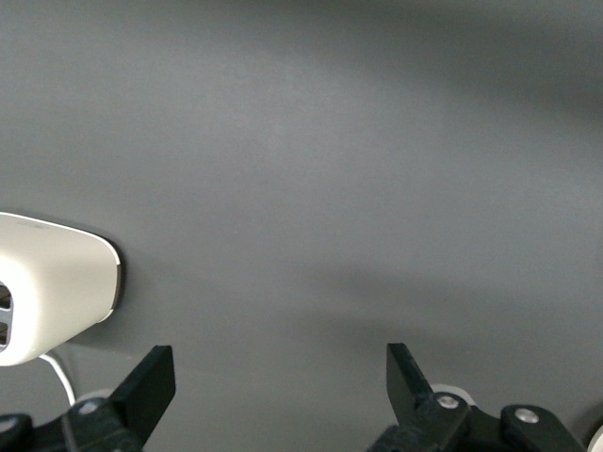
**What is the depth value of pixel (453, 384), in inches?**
Approx. 20.5 inches

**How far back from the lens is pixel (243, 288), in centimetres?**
Approx. 52.6 centimetres

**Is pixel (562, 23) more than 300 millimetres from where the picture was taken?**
Yep

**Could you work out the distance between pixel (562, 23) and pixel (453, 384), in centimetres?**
Approx. 49.3 centimetres

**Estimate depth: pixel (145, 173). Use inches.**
Approx. 20.2 inches

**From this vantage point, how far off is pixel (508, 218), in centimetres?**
Approx. 48.2 centimetres

